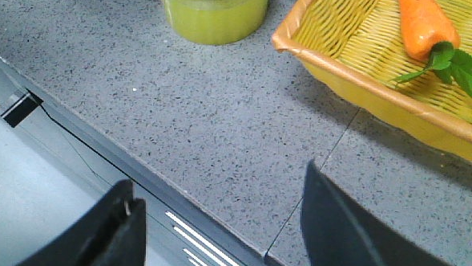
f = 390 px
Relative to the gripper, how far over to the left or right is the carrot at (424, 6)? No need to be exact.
18 cm to the right
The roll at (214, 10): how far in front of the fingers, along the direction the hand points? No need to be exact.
About 26 cm
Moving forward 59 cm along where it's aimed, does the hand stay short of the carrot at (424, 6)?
No
